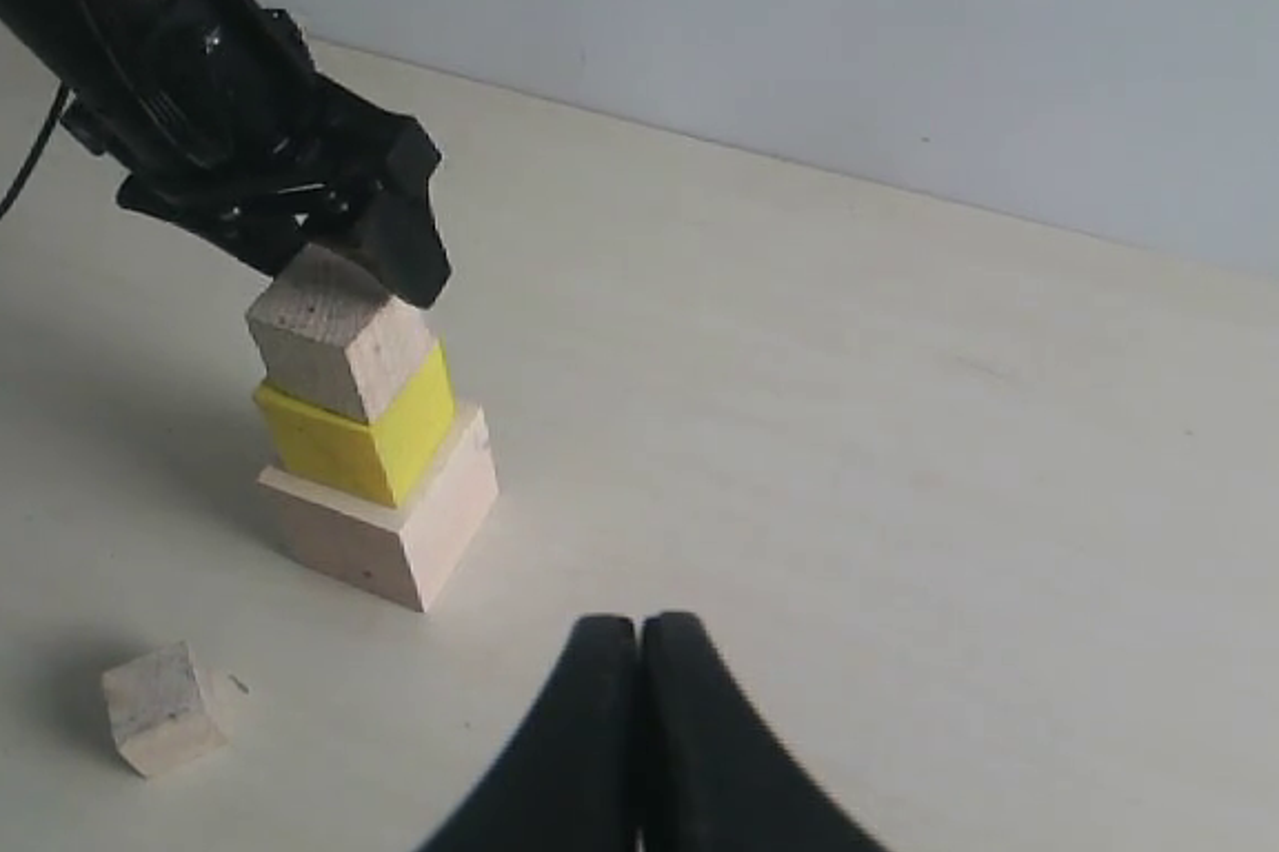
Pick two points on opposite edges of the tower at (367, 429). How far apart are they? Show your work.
True span: about 10.1 cm
Edges: (272, 438), (485, 420)
Span in the image = sqrt((485 - 272)^2 + (438 - 420)^2) = 214 px
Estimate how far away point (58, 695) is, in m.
0.540
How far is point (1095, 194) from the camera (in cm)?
70.3
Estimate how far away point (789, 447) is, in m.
0.625
